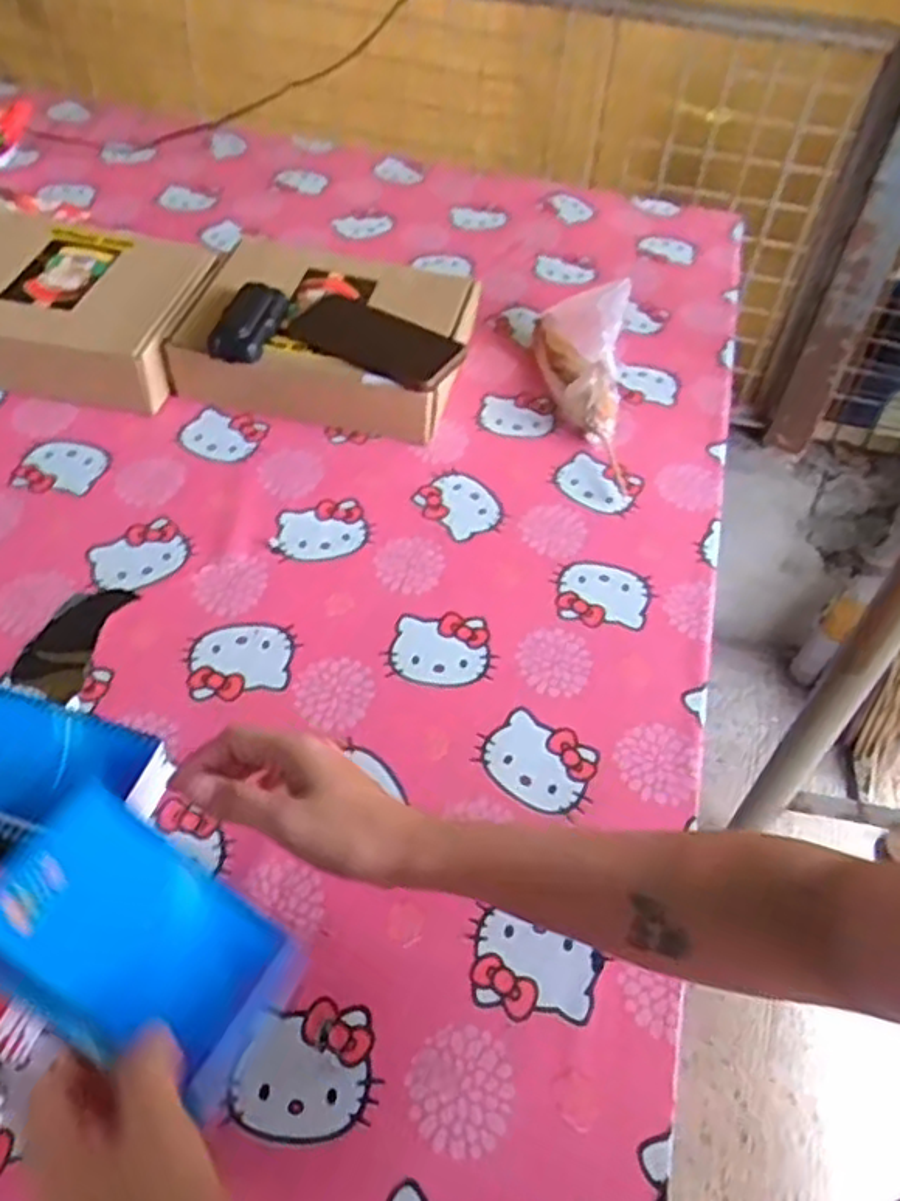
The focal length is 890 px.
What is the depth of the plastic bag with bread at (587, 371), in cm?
91.1
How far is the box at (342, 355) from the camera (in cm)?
92.9
